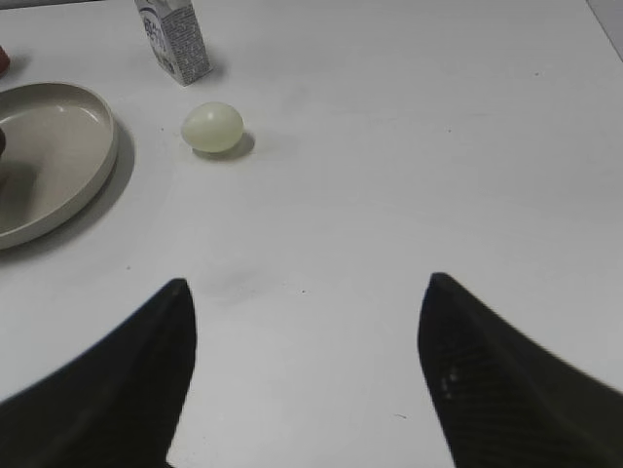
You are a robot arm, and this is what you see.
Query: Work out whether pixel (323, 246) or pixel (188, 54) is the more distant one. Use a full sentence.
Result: Seen from the camera, of pixel (323, 246) and pixel (188, 54) the further one is pixel (188, 54).
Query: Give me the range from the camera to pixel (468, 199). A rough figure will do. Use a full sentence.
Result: The distance between the lens and pixel (468, 199) is 352 mm.
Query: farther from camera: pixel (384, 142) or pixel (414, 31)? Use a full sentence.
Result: Between pixel (414, 31) and pixel (384, 142), the one that lies farther from the camera is pixel (414, 31).
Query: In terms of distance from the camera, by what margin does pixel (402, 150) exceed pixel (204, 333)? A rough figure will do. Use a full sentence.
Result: Taking pixel (204, 333) as the reference, pixel (402, 150) is farther away by 67 mm.
